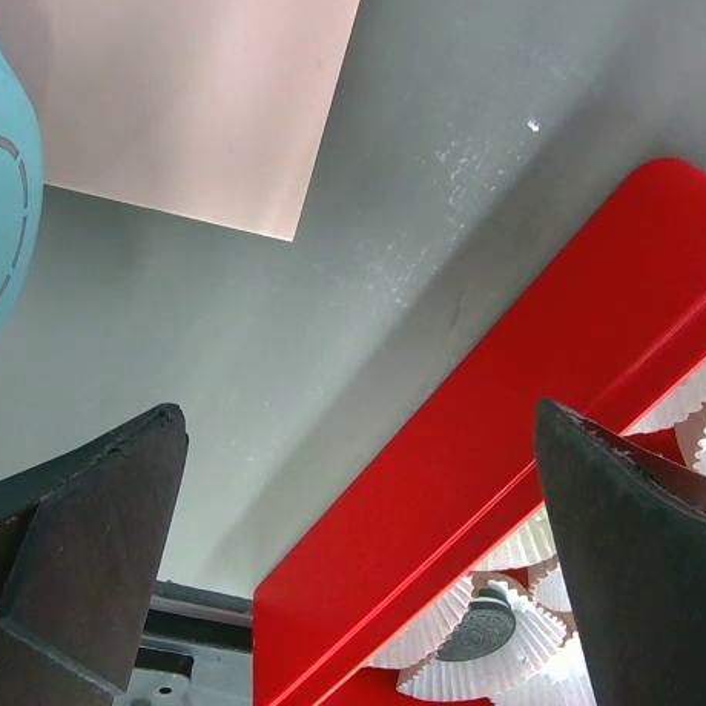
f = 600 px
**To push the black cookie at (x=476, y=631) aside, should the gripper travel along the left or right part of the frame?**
right

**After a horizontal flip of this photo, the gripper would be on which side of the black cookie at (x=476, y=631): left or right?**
right

